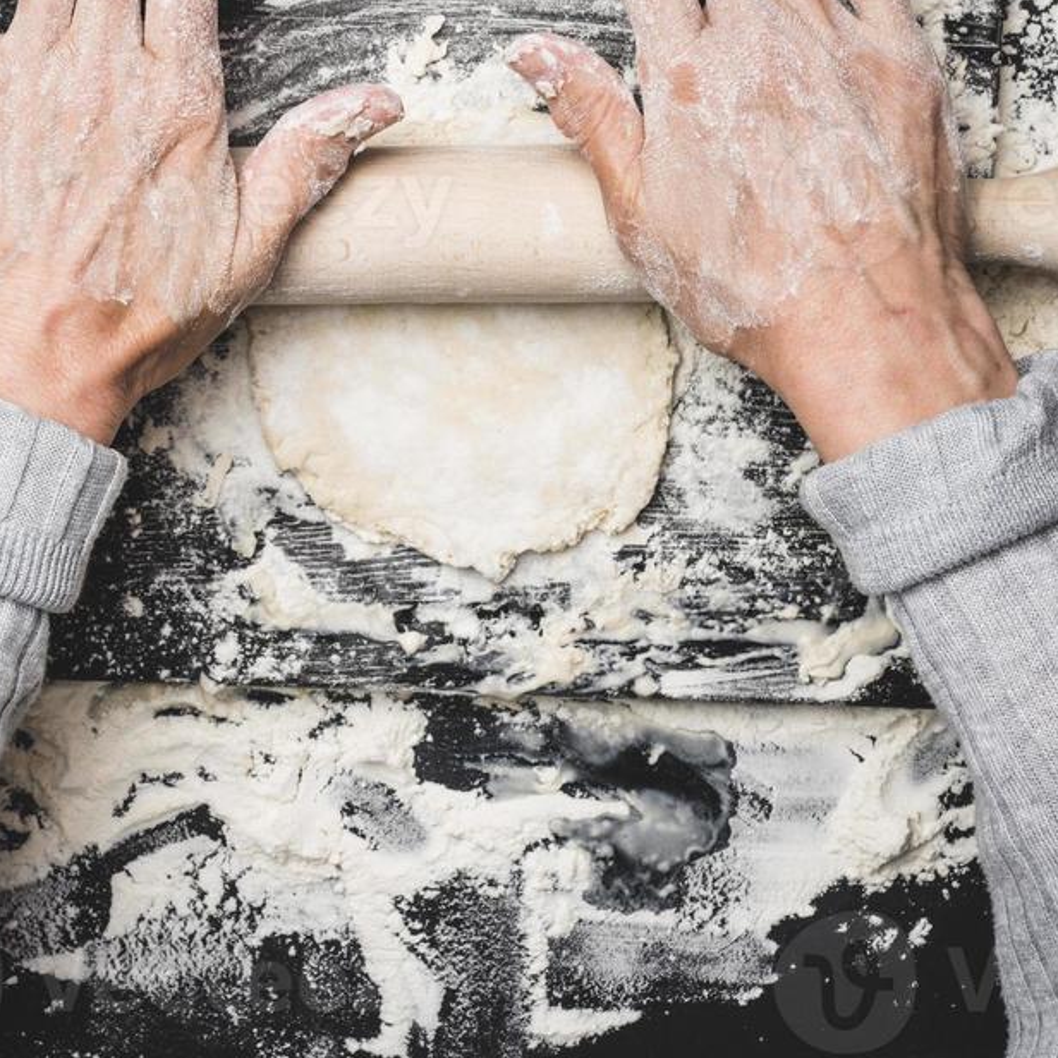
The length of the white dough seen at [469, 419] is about 122 millimeters.
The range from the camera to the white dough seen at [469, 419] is 583 millimeters.
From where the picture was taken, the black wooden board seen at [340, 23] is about 586 millimeters away.
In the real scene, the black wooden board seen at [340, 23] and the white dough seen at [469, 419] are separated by 126 millimeters, point to point.
